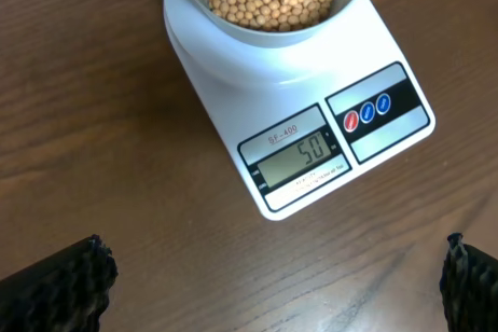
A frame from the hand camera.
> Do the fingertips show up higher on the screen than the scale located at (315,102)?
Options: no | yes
no
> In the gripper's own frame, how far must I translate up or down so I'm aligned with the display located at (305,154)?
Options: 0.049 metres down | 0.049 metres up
0.049 metres down
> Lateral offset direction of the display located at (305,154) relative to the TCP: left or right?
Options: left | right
right
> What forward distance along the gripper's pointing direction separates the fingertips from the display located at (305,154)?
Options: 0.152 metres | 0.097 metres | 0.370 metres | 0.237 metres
0.152 metres
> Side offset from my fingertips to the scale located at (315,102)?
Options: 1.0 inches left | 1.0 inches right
1.0 inches right
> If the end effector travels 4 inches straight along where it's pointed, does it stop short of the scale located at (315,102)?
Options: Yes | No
Yes
